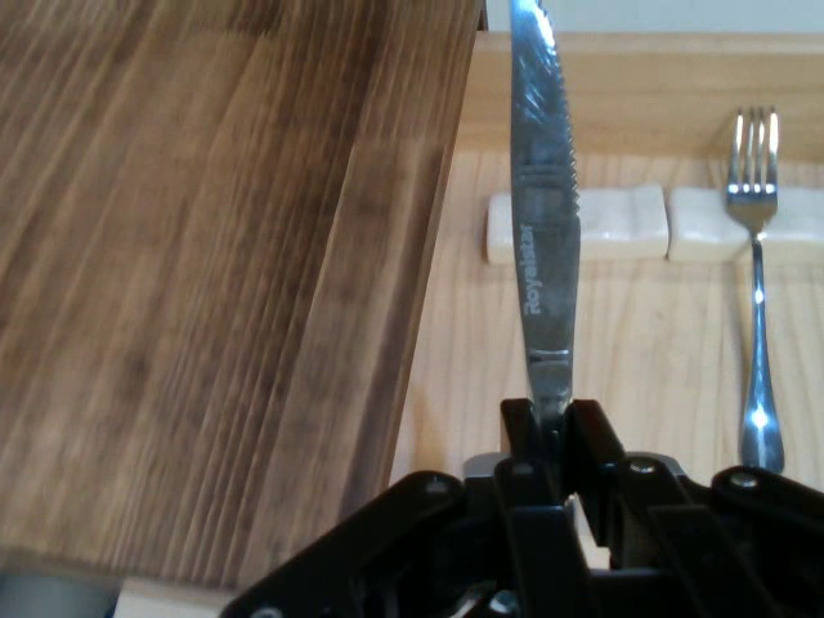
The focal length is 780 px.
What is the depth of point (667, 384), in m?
0.434
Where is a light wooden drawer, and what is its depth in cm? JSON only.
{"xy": [644, 77], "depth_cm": 45.7}
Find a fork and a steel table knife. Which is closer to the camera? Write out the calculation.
Fork: pixel (757, 259), depth ≈ 45.1 cm
Steel table knife: pixel (543, 218), depth ≈ 16.8 cm
Depths: 16.8 < 45.1
Closer to the camera: steel table knife
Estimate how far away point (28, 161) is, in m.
0.443
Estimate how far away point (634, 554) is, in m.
0.123
